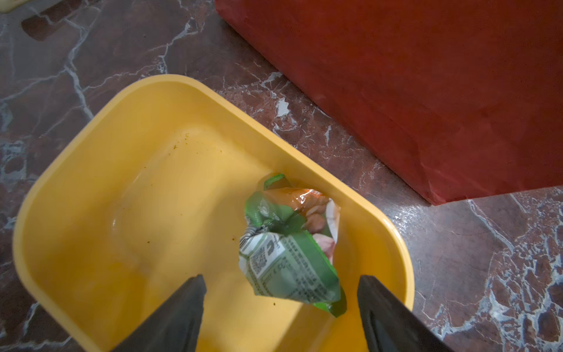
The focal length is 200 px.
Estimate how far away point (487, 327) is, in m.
0.176
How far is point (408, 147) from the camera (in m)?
0.163
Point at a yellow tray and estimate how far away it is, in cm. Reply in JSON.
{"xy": [132, 218], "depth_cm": 18.3}
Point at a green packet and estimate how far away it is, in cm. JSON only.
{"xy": [284, 254], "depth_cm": 10.6}
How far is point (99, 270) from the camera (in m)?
0.156
